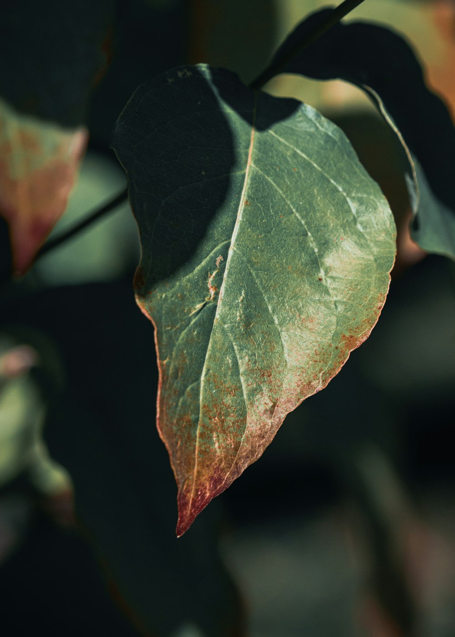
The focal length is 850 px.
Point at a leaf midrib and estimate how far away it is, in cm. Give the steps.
Position in the image: (223, 282)
Edges: (188, 505), (255, 91)
Span in the image = √((255 - 188)² + (505 - 91)²) = 419 px
Real span ≈ 6.6 cm
Distance from the camera = focal length × real span / span in the image = 850 × 6.6 / 419 = 13.4 cm
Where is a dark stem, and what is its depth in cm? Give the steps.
Position in the image: (83, 224)
Edges: (35, 259), (127, 194)
Span in the image = √((127 - 35)² + (259 - 194)²) = 113 px
Real span ≈ 2.5 cm
Distance from the camera = focal length × real span / span in the image = 850 × 2.5 / 113 = 18.8 cm
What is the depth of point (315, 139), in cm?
14.7
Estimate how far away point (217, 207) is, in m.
0.133
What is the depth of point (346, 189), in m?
0.142
